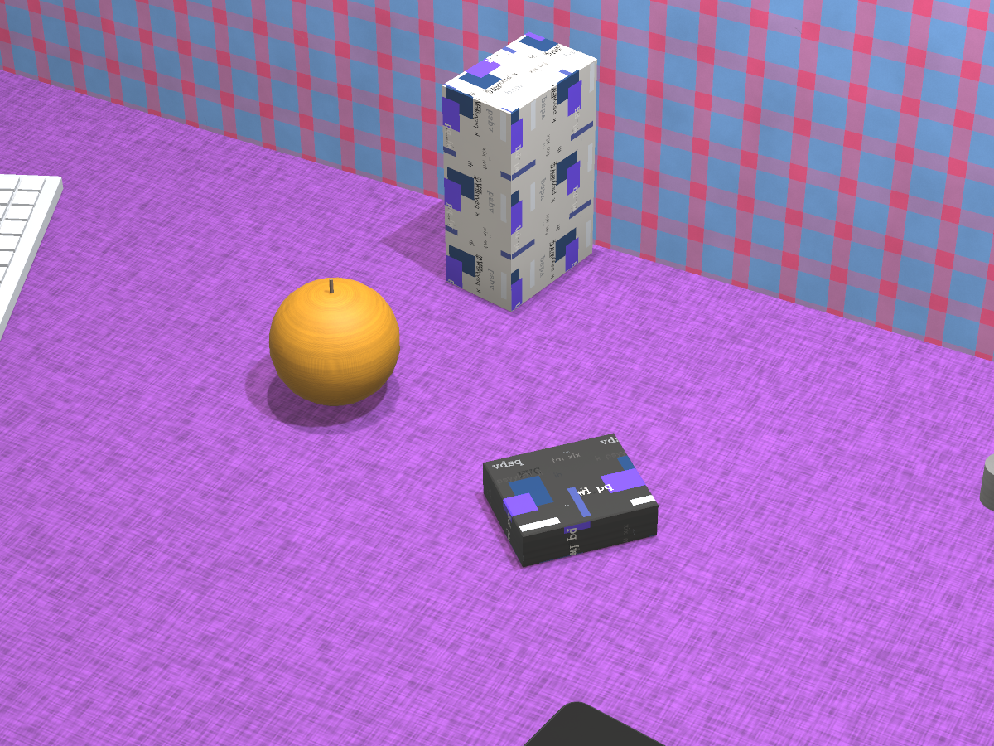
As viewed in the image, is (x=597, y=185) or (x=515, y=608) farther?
(x=597, y=185)

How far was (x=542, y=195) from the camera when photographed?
60.26 inches

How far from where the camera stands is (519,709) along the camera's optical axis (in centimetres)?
126.2

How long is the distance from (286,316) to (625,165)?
0.436 metres

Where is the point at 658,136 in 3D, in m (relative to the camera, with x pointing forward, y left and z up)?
(1.757, -0.124, 0.182)

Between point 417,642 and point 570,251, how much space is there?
1.259 ft

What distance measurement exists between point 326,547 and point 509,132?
0.300 meters

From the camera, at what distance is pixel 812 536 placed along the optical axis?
1.375m

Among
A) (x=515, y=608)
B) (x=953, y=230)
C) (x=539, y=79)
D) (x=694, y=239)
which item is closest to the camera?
(x=515, y=608)

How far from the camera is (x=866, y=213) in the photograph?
5.586 ft

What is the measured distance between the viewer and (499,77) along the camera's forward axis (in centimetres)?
149.8

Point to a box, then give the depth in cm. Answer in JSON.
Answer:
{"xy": [518, 169], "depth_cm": 149.6}

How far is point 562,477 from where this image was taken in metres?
1.380

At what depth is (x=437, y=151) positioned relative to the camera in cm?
187.4

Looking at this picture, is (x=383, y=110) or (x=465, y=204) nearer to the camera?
(x=465, y=204)

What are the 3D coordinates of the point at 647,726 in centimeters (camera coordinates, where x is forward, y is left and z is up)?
(125.1, -8.2, -19.4)

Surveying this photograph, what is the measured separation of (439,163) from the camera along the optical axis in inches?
74.05

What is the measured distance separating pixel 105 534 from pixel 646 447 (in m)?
0.341
